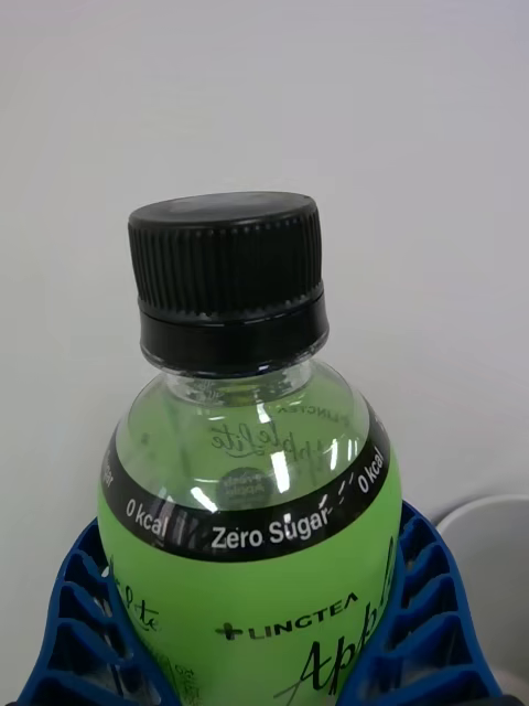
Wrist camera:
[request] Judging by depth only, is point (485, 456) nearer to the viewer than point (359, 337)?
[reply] no
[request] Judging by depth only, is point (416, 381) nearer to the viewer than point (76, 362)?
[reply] no
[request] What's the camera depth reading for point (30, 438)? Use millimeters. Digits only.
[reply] 237
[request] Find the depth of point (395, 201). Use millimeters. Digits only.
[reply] 265
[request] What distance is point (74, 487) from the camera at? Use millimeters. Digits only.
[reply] 246
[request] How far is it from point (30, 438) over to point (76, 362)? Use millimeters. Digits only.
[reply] 50
